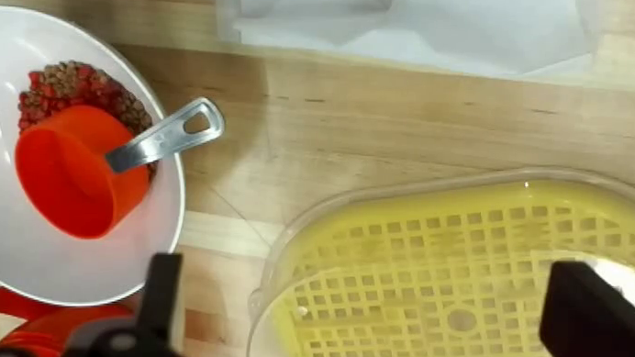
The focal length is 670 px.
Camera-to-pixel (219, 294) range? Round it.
Approximately 45 cm.
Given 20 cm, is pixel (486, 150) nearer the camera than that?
no
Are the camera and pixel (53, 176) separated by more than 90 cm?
no
